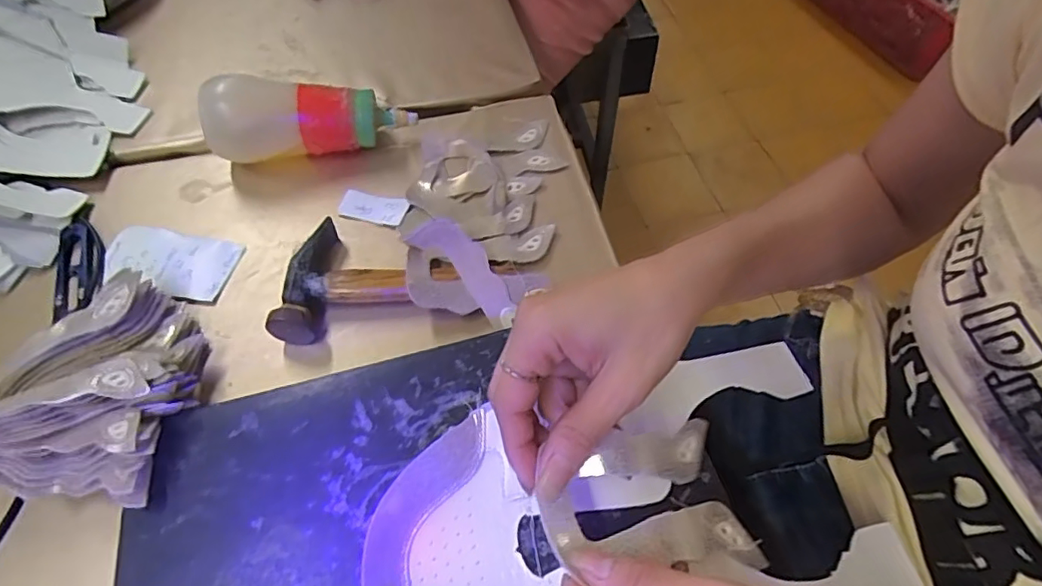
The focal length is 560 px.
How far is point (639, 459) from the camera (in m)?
0.247
